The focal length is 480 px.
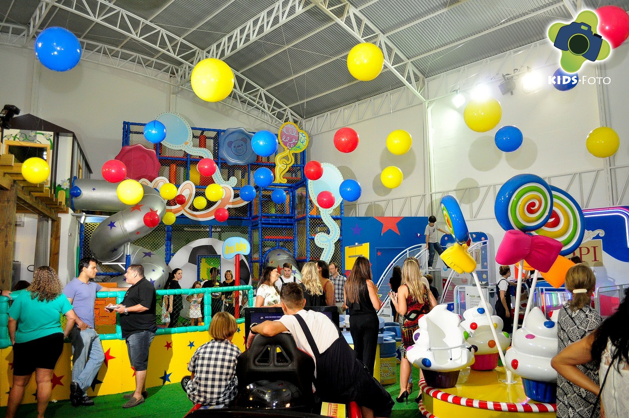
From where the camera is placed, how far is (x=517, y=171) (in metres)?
11.5

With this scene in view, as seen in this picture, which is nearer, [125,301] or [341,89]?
[125,301]

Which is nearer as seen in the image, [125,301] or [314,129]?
[125,301]

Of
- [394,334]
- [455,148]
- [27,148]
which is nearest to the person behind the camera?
[394,334]

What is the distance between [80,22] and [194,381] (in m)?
12.7

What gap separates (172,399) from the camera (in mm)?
5121

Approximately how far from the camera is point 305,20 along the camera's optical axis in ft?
39.7

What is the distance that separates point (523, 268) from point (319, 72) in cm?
980

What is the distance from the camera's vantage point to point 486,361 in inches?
195

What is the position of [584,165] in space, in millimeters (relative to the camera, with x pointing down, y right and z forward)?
(-926, 5730, 10266)

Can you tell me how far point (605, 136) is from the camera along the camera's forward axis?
8.95 metres

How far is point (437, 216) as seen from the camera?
1308cm

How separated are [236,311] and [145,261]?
19.1ft

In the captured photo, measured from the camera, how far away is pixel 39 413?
4.12m

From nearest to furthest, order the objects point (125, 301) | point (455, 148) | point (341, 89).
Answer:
point (125, 301), point (455, 148), point (341, 89)

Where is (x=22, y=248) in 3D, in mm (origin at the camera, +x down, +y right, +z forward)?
(659, -4850, 8023)

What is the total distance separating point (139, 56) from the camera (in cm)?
1456

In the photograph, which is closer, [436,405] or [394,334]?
[436,405]

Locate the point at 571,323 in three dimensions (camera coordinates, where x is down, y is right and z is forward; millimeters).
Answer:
(643, 1442, 2709)

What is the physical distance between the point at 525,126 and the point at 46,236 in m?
10.3

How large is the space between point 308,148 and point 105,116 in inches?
267

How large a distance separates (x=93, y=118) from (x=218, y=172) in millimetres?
4057

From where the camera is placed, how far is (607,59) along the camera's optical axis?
997 cm
